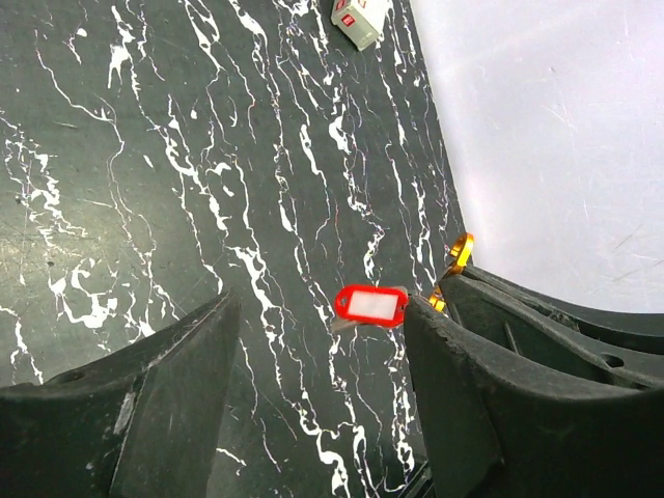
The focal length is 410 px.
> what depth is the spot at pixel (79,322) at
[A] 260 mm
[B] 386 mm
[A]
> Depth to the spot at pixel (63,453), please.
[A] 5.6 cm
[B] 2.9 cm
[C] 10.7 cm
[A]
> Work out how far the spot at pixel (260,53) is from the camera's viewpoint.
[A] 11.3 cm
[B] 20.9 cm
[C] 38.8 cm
[C]
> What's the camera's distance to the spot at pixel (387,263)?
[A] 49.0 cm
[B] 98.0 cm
[A]
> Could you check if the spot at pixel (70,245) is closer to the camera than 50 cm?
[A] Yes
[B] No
[A]
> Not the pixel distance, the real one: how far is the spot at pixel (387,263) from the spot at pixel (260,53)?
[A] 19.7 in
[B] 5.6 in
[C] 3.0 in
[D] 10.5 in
[D]
